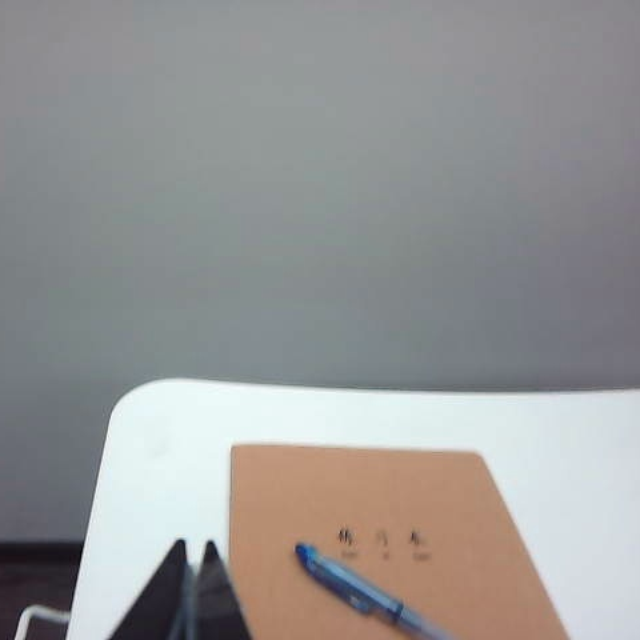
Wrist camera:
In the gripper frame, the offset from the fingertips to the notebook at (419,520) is 4.5 inches to the right, 8.5 inches down and 8.3 inches forward.
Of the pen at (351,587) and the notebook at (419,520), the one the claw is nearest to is the pen.
